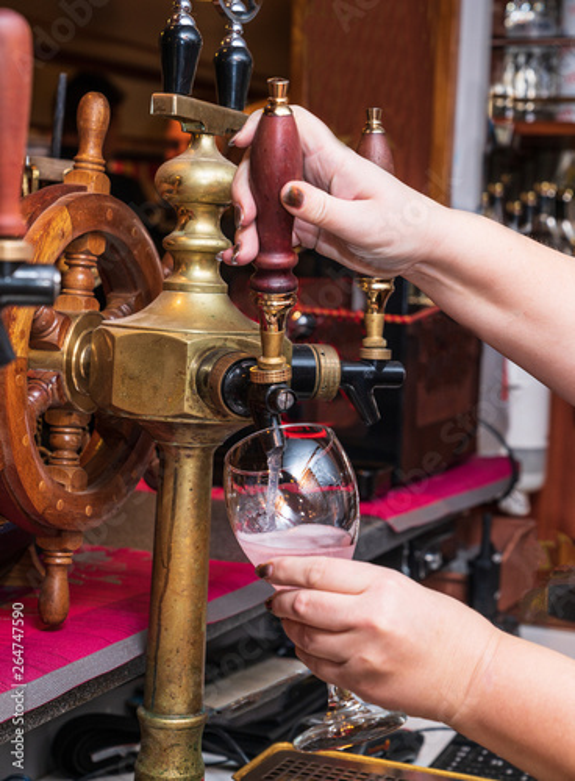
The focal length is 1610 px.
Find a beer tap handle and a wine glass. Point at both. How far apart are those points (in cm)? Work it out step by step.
Beer tap handle: pixel (275, 228), depth ≈ 96.9 cm
Wine glass: pixel (302, 520), depth ≈ 99.0 cm
Offset in the image plane ≈ 17.8 cm
Depth offset = 99.0 - 96.9 = 2.1 cm
Distance = sqrt(offset in the image plane^2 + depth offset^2) = sqrt(17.8^2 + 2.1^2) = 17.9 cm
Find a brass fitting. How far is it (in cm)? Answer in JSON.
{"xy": [375, 317], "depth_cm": 115.0}
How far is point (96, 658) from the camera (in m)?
1.064
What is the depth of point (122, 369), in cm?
102.9
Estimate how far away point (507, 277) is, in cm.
118.4
